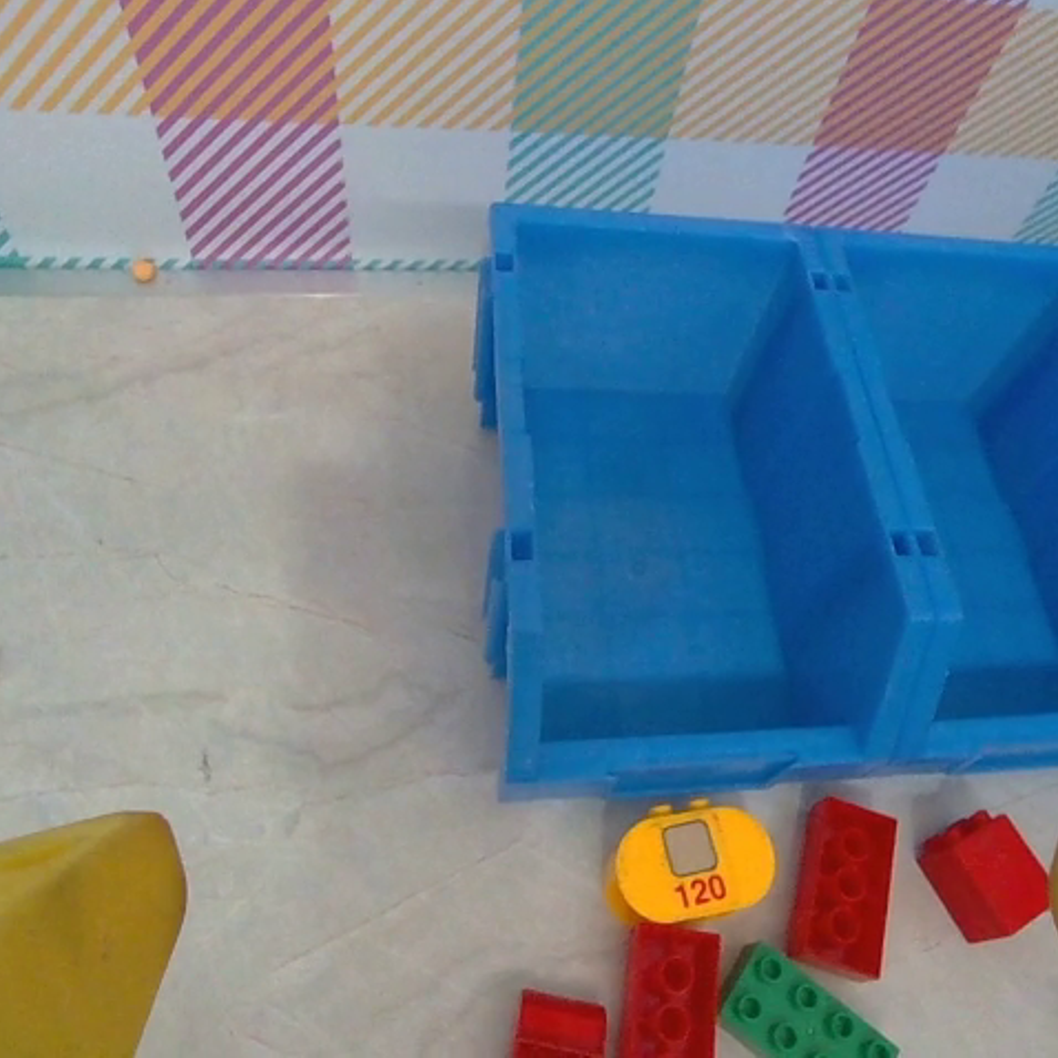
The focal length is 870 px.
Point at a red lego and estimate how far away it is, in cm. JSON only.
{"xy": [848, 848], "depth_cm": 35.9}
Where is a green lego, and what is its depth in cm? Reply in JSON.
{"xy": [780, 1012], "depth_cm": 32.3}
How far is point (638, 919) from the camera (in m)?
0.326
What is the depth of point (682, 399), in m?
0.484
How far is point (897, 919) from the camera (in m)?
0.365
